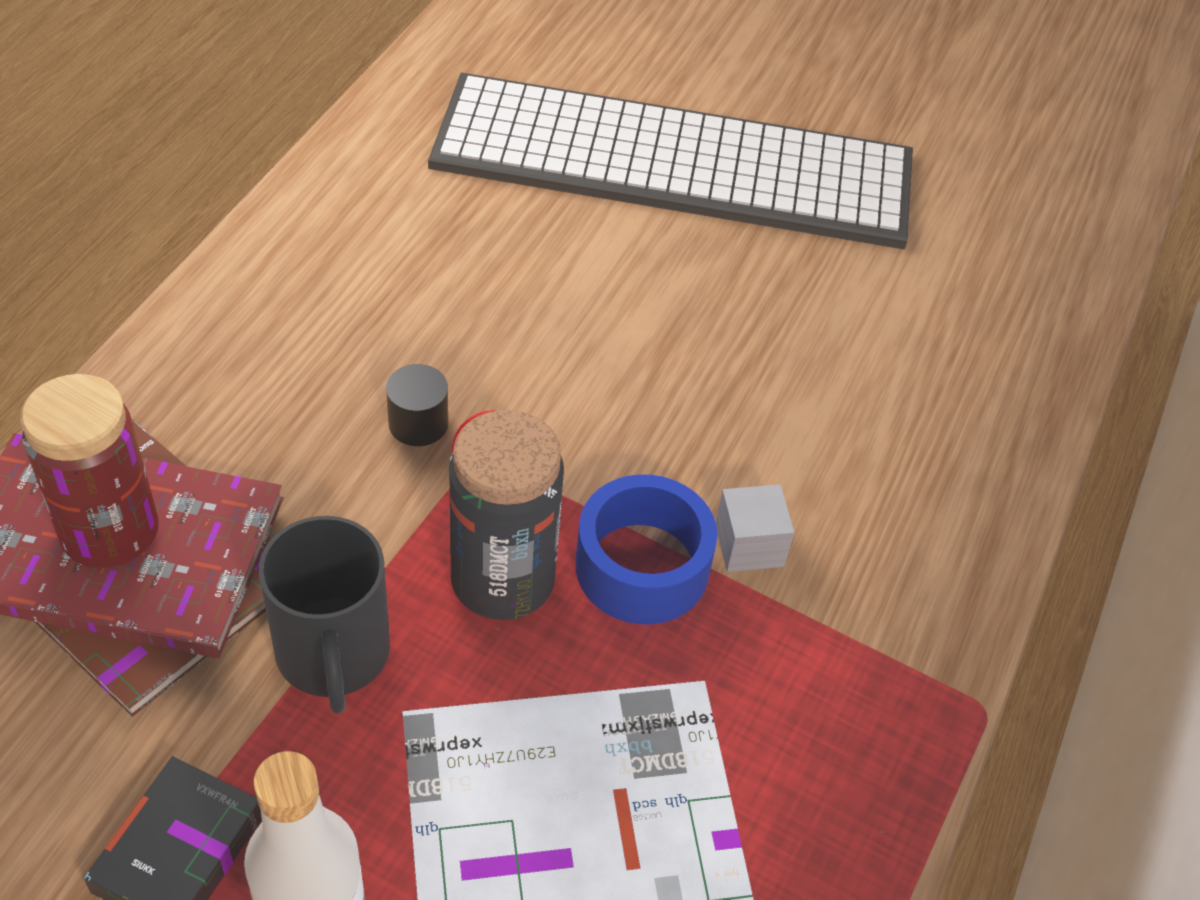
Tell me how far into the scene the block at 754,528 sits, measured from the camera. [mm] about 1079 mm
Not the pixel distance, the real one: how far is the box at 176,839 from the jar at 504,513 in mm? about 284 mm
What is the depth value of the box at 176,839 in mm? about 923 mm
